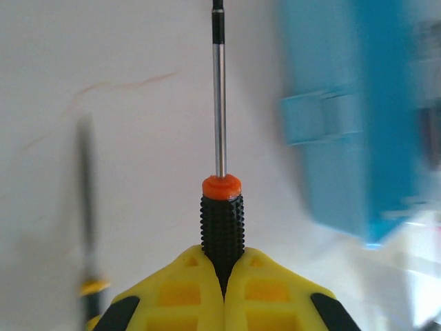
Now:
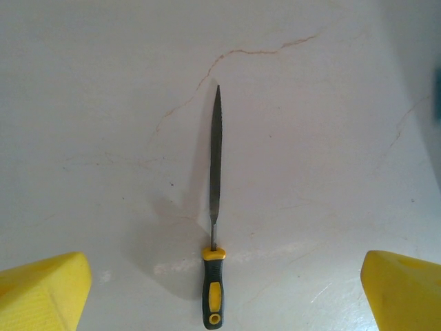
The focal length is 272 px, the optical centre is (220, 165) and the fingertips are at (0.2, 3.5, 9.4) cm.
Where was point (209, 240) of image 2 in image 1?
[86, 274]
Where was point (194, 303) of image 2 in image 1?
out of view
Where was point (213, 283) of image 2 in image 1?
[93, 319]
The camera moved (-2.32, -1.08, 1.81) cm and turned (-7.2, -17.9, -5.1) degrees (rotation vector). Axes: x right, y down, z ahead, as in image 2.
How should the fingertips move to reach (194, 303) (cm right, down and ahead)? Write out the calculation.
In image 1: out of view, so can't triangulate
Estimated depth ~ 20.8 cm
Right of the camera = (x - centre x) * depth / focal length = (194 - 220) * 20.8 / 272 = -2.0 cm
Down from the camera = (y - centre y) * depth / focal length = (303 - 165) * 20.8 / 272 = 10.6 cm
From the fingertips = (right, down, depth) - fingertips = (-2.0, 10.6, 20.8) - (0.2, 3.5, 9.4) = (-2.2, 7.1, 11.4) cm
Is that point where the fingertips would close? no
